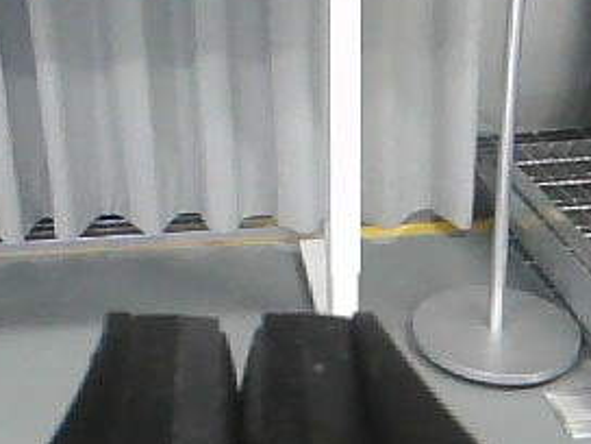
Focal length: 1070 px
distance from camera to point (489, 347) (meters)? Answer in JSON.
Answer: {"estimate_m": 1.812}
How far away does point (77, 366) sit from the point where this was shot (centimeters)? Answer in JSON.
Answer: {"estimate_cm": 175.1}
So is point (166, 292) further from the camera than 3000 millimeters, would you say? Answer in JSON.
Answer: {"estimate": false}
